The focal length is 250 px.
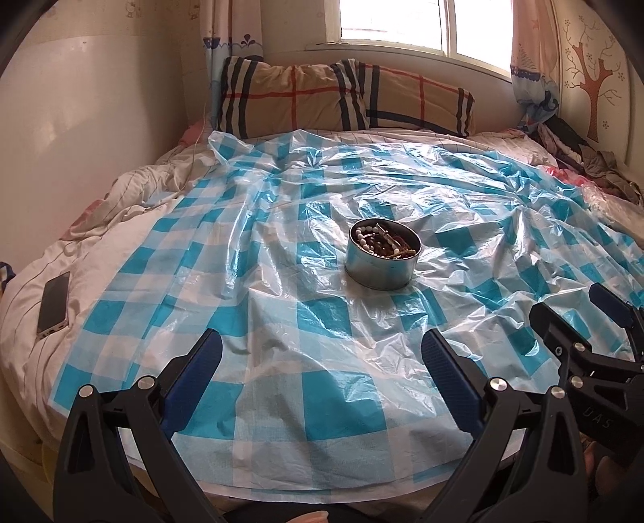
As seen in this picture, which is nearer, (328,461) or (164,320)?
(328,461)

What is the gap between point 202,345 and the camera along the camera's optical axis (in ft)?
0.31

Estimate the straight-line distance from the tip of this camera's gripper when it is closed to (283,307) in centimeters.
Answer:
13.7

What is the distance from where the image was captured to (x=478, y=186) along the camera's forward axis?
497 millimetres

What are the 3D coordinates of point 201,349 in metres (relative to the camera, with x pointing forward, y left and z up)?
(0.091, 0.050, -0.037)

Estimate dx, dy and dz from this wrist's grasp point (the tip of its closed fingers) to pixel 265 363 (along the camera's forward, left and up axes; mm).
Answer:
(64, 46, -51)

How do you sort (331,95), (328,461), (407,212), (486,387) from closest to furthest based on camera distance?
(486,387)
(328,461)
(407,212)
(331,95)

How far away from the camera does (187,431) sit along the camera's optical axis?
14.5cm

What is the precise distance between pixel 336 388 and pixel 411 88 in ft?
3.81

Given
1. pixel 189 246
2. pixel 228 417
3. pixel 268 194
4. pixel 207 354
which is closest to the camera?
pixel 207 354

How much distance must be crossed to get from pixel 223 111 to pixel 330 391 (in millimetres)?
1085

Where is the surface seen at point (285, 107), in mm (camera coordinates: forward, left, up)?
(845, 136, 617)

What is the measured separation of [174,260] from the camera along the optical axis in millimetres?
320

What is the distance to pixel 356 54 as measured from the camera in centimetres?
84.7

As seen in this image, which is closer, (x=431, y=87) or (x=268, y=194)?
(x=268, y=194)

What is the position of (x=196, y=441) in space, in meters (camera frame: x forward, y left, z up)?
(0.138, 0.097, -0.140)

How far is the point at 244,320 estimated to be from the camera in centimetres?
24.9

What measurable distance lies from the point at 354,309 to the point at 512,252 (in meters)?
0.28

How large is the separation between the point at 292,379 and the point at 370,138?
86.6cm

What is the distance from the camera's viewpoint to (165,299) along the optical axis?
26.6cm

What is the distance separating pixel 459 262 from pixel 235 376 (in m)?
0.33

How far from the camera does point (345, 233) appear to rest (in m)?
0.39

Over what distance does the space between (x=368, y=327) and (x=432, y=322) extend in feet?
0.24

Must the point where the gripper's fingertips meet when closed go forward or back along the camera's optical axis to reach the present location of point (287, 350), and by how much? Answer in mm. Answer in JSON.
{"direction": "forward", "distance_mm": 66}

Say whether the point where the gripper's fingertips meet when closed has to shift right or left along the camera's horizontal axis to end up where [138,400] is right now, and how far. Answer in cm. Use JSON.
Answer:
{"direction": "left", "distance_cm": 5.7}

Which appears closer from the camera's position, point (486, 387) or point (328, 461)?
point (486, 387)

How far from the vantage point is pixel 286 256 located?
13.07 inches
